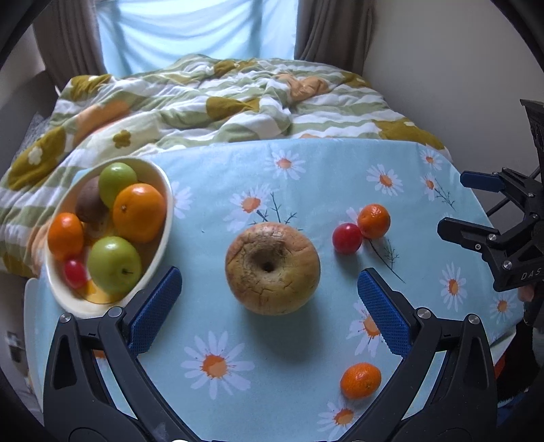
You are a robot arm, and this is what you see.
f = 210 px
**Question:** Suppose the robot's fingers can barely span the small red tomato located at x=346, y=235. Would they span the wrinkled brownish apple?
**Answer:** no

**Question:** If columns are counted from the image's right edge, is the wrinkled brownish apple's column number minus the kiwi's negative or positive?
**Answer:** negative

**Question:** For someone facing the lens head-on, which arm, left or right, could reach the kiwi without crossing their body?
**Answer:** right

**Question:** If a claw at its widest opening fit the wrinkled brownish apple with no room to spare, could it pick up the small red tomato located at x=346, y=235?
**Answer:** yes

